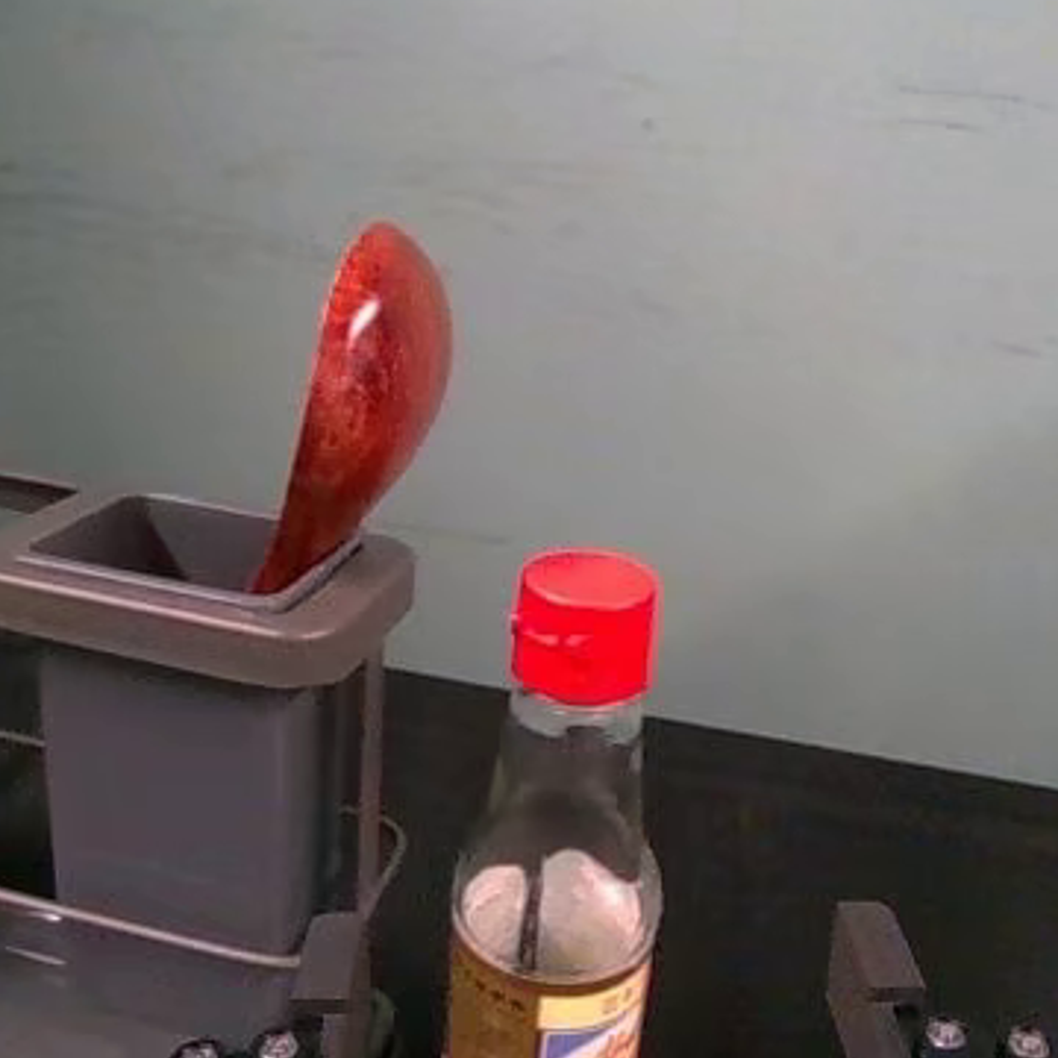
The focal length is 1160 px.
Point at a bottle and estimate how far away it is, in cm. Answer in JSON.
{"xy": [559, 877], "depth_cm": 24.4}
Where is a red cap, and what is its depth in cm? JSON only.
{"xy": [586, 603], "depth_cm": 22.4}
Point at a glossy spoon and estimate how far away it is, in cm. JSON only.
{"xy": [383, 362], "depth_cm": 22.1}
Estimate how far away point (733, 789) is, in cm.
48.1
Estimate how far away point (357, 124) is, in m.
0.773
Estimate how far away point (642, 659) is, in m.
0.232
